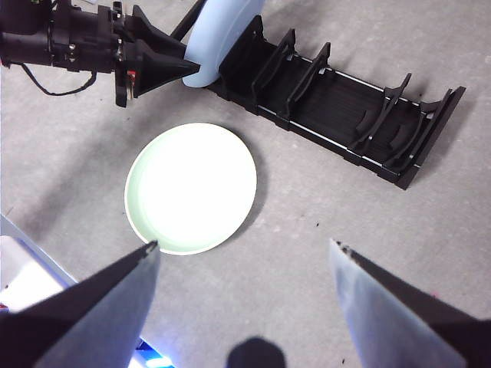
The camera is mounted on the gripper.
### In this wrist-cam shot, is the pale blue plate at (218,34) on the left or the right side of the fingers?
Left

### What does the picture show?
It shows a robot gripper by a pale blue plate at a black rack, with another plate lying flat on a speckled grey surface.

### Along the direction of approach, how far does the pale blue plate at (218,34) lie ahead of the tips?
~13.9 in

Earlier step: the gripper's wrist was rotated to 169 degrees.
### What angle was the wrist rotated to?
The wrist was rotated to 169 degrees.

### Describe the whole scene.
A black rack with upright dividers sits on a speckled grey surface, near a round, whitish-green plate lying flat. At the upper left, a black robotic gripper is by a pale blue plate at the end of the rack. Blurry dark gripper fingers show at the bottom edge, with a shiny, bluish-lit object at the lower left.

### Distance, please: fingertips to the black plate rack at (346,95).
~17.0 in

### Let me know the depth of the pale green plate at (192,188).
~20.6 in

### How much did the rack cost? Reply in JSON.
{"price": null, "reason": "The rack's price can't be told from the photo."}

